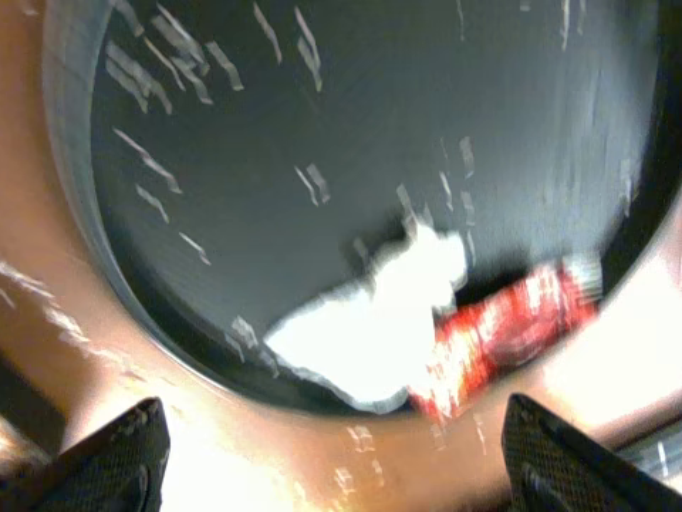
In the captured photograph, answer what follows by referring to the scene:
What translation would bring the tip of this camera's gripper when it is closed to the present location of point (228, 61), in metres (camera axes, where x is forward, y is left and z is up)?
(0.133, 0.055, 0.130)

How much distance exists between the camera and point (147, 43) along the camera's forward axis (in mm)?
218

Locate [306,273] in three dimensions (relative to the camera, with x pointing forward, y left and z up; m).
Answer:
(0.285, 0.022, -0.011)

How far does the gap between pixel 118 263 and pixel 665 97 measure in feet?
1.111

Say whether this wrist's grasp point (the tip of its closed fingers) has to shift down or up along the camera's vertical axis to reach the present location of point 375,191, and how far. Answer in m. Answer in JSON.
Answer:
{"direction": "up", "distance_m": 0.072}

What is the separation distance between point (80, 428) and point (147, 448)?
0.269m

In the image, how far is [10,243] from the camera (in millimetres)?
247

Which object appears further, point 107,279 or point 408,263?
point 408,263

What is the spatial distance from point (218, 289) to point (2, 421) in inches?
5.56

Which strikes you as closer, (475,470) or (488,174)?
(488,174)

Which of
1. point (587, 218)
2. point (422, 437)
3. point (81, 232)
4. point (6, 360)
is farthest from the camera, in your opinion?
point (422, 437)

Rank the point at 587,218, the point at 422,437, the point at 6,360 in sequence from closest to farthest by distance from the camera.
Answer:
the point at 6,360, the point at 587,218, the point at 422,437

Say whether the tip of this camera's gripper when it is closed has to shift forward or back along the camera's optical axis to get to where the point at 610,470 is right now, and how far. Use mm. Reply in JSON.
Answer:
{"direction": "back", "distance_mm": 32}

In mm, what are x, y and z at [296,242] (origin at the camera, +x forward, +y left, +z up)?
(276, 27, 8)

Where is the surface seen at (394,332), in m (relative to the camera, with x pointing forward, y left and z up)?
(0.314, -0.036, -0.052)

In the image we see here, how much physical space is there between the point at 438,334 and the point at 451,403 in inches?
2.59

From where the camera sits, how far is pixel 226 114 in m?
0.238

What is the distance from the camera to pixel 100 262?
25.6 cm

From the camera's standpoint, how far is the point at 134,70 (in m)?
0.221

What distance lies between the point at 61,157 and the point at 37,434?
16.7 cm

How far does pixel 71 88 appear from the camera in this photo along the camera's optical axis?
221 millimetres

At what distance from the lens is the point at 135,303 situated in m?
0.263

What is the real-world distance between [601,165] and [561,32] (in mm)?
89

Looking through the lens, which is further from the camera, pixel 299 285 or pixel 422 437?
pixel 422 437

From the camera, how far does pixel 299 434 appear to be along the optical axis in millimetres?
341

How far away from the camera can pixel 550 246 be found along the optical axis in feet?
1.020

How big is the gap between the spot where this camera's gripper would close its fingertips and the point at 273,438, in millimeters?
268
